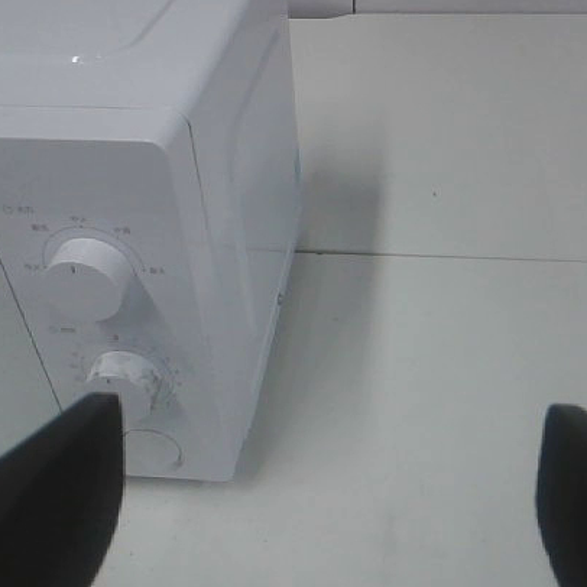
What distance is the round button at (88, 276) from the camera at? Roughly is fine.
About 32 centimeters
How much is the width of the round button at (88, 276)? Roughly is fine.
About 4 centimeters
